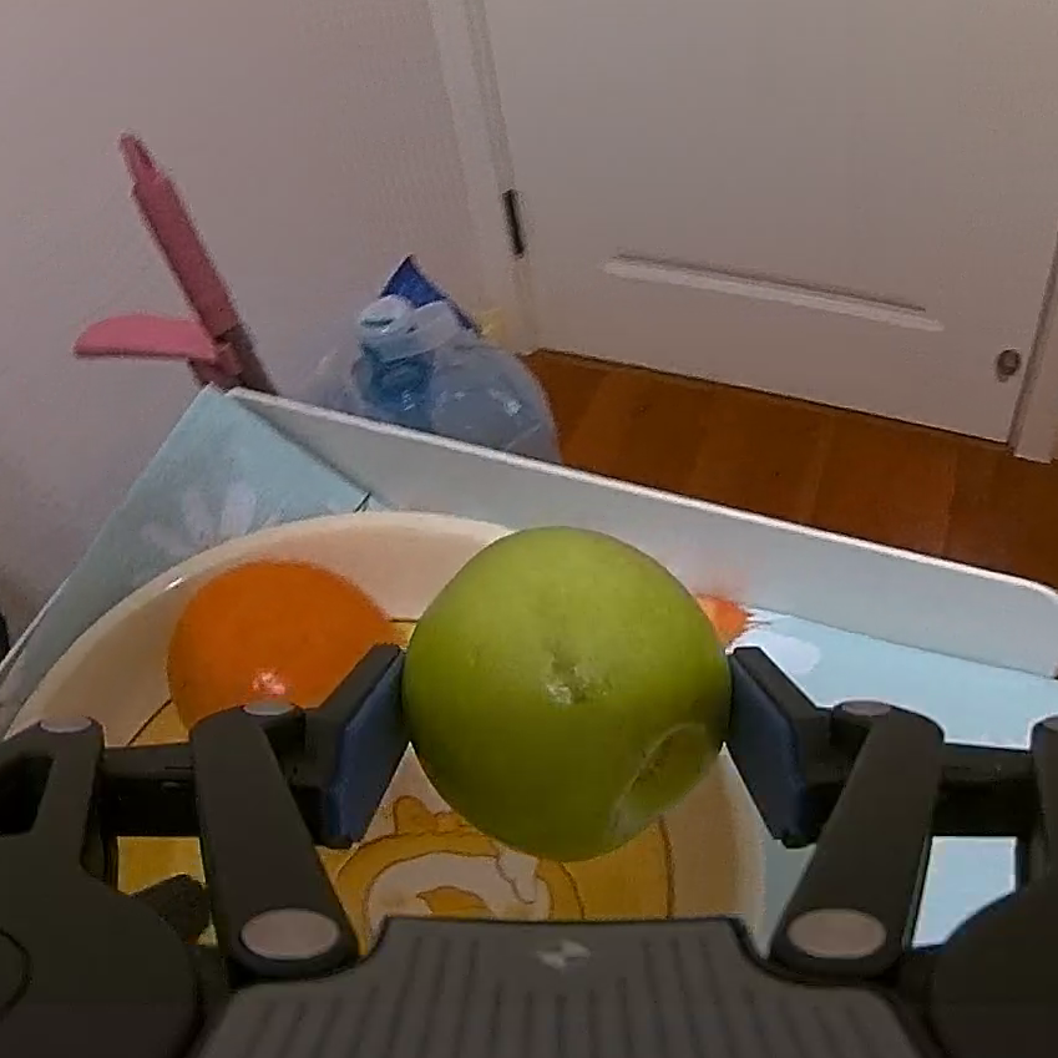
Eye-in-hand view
At what distance from the camera does the orange seen at 267,638 appear in cm?
=> Maybe 21.1 centimetres.
At what distance from the camera does the green apple seen at 566,688 appear in cm?
=> Maybe 11.5 centimetres.
What's the minimum gripper opening that fits around the green apple seen at 566,688 in cm?
=> 4.5 centimetres or so.
